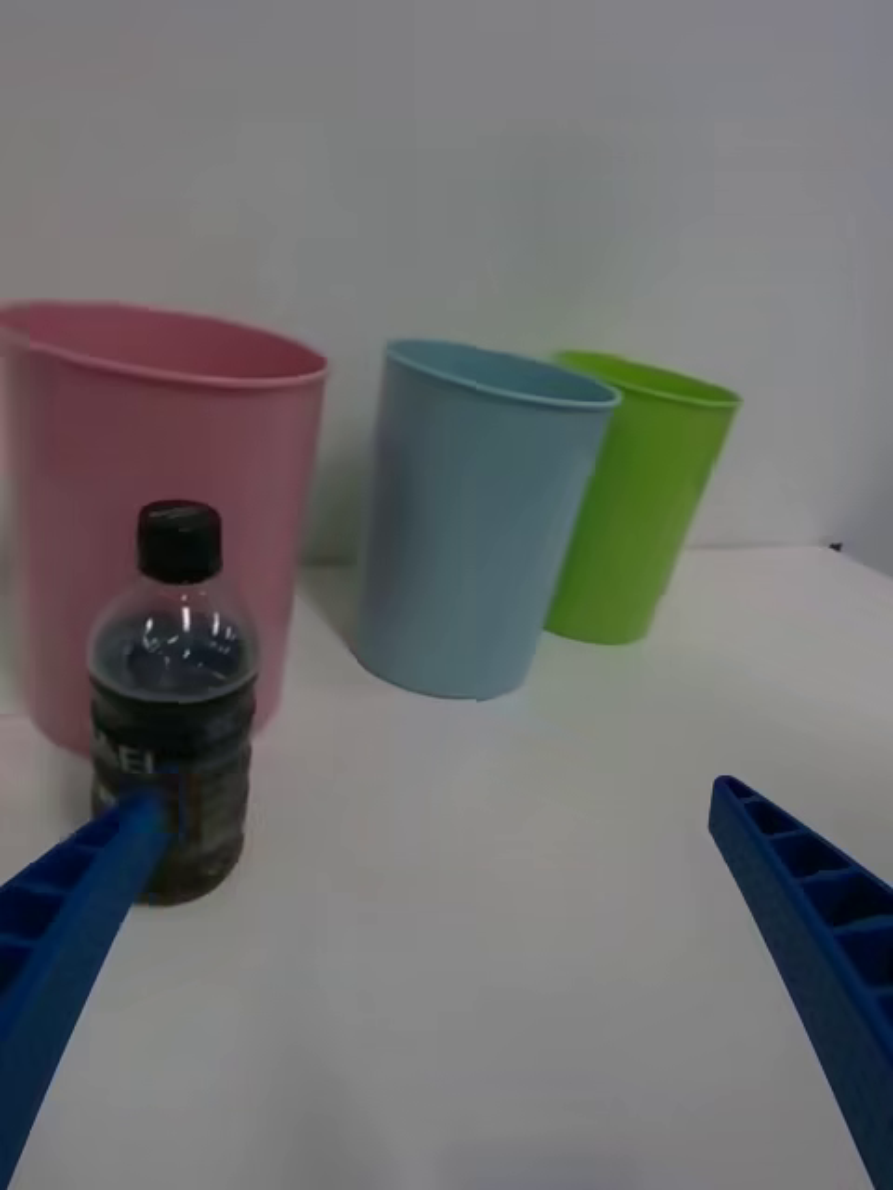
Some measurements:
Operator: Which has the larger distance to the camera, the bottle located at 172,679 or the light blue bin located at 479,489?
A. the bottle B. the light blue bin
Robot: B.
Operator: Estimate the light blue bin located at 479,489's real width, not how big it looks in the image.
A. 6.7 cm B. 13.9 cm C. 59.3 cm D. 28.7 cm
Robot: B.
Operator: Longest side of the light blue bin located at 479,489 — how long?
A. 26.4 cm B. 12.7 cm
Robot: A.
